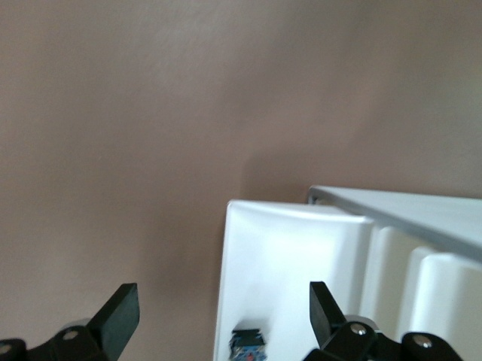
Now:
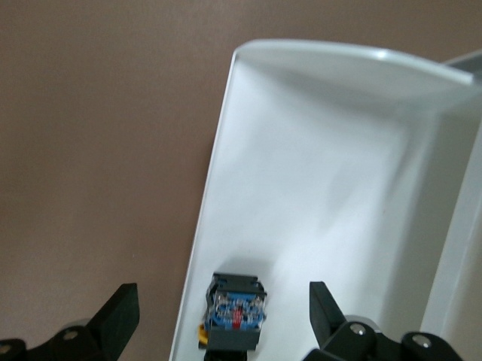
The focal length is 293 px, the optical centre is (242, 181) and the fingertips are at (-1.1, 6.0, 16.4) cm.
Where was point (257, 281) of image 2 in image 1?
[259, 333]
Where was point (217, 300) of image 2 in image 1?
[236, 351]
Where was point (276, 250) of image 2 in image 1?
[270, 311]
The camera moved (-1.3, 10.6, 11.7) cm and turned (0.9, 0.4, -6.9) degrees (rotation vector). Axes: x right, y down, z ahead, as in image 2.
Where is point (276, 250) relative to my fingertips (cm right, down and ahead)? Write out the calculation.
Same point in image 1: (270, 311)
Lens distortion: small
With the camera's turn undone = (270, 311) rotated by (-0.9, -0.4, 6.9) degrees = (252, 319)
Disparity in y = 319 - 250 = 69 px
Pixels from centre = 319 - 181 = 138 px
Depth = (focal length * move down - pixels from centre * move ahead) / disparity = (293 * 10.6 - 138 * 11.7) / 69 = (3105.8 - 1614.6) / 69 = 1491.2 / 69 = 21.6 cm
Right of the camera = (x - centre x) * depth / focal length = (276 - 242) * 21.6 / 293 = 2.5 cm
Down from the camera = (y - centre y) * depth / focal length = (250 - 181) * 21.6 / 293 = 5.1 cm
From the fingertips = (right, down, depth) - fingertips = (2.5, 5.1, 21.6) - (-1.1, 6.0, 16.4) = (3.6, -0.9, 5.2) cm
Between the fingers? no
